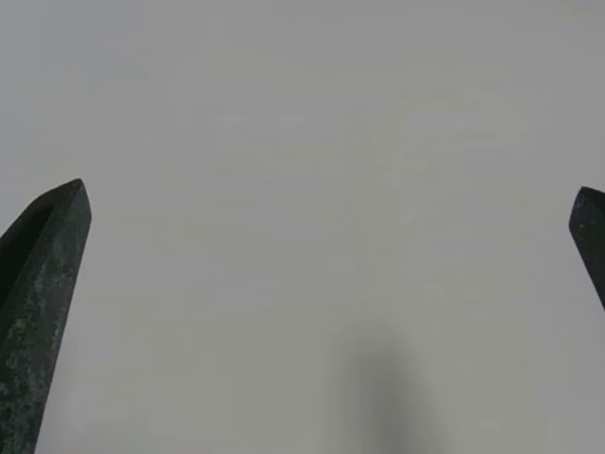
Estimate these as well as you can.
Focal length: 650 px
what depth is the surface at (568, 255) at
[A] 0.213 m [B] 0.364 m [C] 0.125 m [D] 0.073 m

[A] 0.213 m

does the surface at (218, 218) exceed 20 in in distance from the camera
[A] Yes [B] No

[B] No

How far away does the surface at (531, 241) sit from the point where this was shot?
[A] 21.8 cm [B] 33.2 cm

[A] 21.8 cm

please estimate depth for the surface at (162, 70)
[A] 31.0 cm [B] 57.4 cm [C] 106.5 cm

[A] 31.0 cm

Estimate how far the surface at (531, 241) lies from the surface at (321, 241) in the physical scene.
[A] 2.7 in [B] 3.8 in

[A] 2.7 in

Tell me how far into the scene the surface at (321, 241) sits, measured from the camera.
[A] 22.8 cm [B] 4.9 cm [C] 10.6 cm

[A] 22.8 cm

